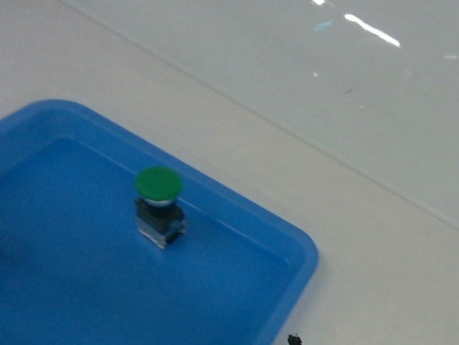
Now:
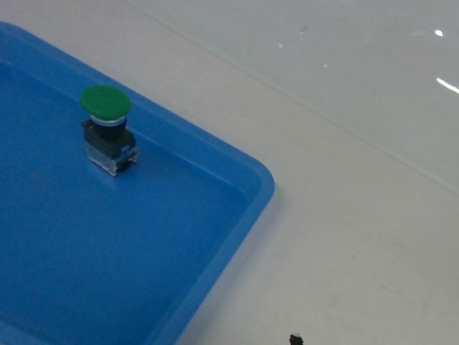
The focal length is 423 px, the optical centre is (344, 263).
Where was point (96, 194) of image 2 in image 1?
[145, 268]
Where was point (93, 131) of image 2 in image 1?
[145, 209]
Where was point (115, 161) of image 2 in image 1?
[164, 236]
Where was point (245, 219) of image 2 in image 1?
[290, 294]
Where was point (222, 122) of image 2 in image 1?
[267, 186]
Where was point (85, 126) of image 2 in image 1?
[137, 203]
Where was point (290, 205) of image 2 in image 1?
[333, 273]
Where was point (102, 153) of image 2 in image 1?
[152, 229]
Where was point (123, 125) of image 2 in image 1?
[173, 204]
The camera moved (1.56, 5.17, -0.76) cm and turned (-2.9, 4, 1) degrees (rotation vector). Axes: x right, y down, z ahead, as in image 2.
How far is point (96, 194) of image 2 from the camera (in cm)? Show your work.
In image 1: (145, 268)
Lens distortion: small
With the camera's turn undone = (145, 268) rotated by (2.9, -4, -1) degrees = (107, 250)
Shift in y = 250 - 194 = 56 px
Pixels from centre = 250 - 263 = -13 px
Depth = (focal length * move down - pixels from centre * move ahead) / shift = (423 * 5.17 - (-13) * (-0.76)) / 56 = (2186.91 - 9.88) / 56 = 2177.03 / 56 = 38.9 cm
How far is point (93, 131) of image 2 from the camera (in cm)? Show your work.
In image 1: (145, 209)
Lens distortion: small
With the camera's turn undone = (145, 209) rotated by (2.9, -4, -1) degrees = (105, 189)
Shift in y = 189 - 131 = 58 px
Pixels from centre = 189 - 263 = -74 px
Depth = (focal length * move down - pixels from centre * move ahead) / shift = (423 * 5.17 - (-74) * (-0.76)) / 58 = (2186.91 - 56.24) / 58 = 2130.67 / 58 = 36.7 cm
